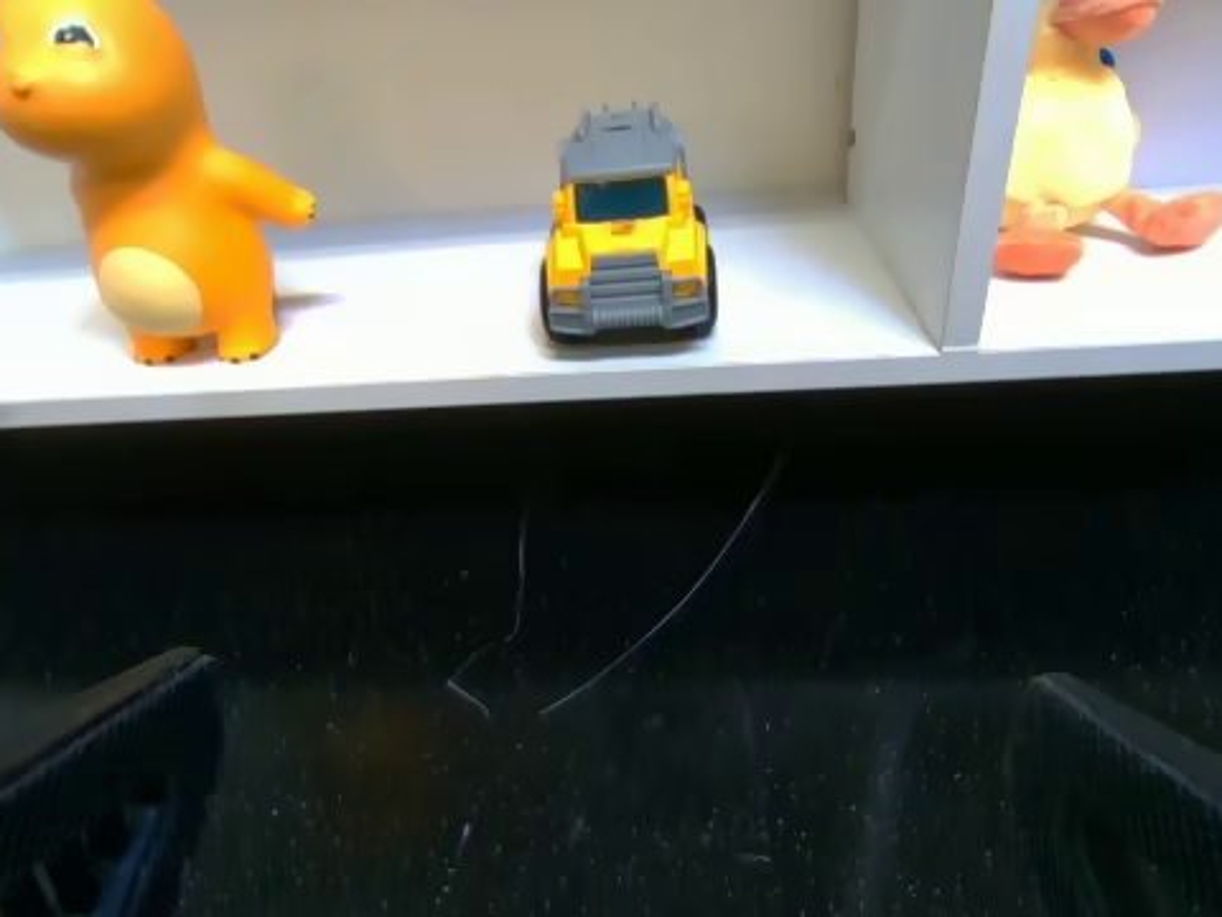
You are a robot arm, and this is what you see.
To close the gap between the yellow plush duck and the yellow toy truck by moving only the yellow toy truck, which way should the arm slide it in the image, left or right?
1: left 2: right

2: right

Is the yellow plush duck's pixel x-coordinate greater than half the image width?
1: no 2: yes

2: yes

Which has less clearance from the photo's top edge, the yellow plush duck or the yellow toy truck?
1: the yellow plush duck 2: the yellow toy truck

1: the yellow plush duck

